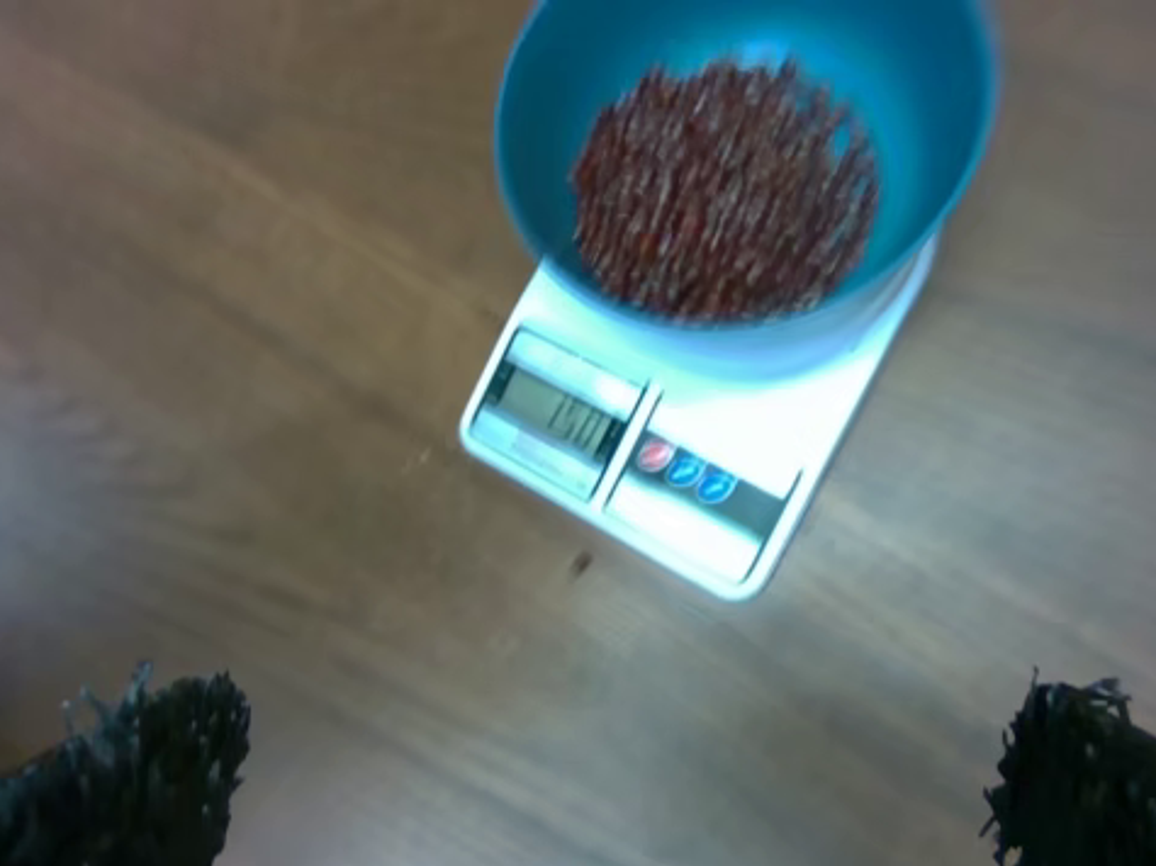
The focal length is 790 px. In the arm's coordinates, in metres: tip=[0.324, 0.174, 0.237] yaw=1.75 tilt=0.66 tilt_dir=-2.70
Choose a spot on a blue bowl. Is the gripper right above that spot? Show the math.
Blue bowl: at (896, 52)
Spot straight below the gripper: (752, 635)
Error right in the picture ≈ 0.064 m
Error up in the picture ≈ 0.217 m
Picture right, in the arm's axes = (cos(yaw), sin(yaw)) = (cos(1.75), sin(1.75)) = (-0.178, 0.984)
Picture up, in the arm's axes = (-sin(yaw), cos(yaw)) = (-0.984, -0.178)
Move = error right * picture right + error up * picture up = 0.064 * (-0.178, 0.984) + 0.217 * (-0.984, -0.178) = (-0.225, 0.024) m
Goal = tip + move = (0.324, 0.174) + (-0.225, 0.024) = (0.099, 0.198) m
Length of the move = sqrt((-0.225)^2 + 0.024^2) = 0.226 m
Lined up (within 0.02 m)? 0.226 >= 0.02, so no
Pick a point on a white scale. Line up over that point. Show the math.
White scale: at (670, 434)
Spot straight below the gripper: (752, 635)
Error right in the picture ≈ -0.031 m
Error up in the picture ≈ 0.083 m
Picture right, in the arm's axes = (cos(yaw), sin(yaw)) = (cos(1.75), sin(1.75)) = (-0.178, 0.984)
Picture up, in the arm's axes = (-sin(yaw), cos(yaw)) = (-0.984, -0.178)
Move = error right * picture right + error up * picture up = -0.031 * (-0.178, 0.984) + 0.083 * (-0.984, -0.178) = (-0.076, -0.045) m
Goal = tip + move = (0.324, 0.174) + (-0.076, -0.045) = (0.248, 0.129) m
Length of the move = sqrt((-0.076)^2 + (-0.045)^2) = 0.088 m
Already lined up (within 0.02 m)? 0.088 >= 0.02, so no
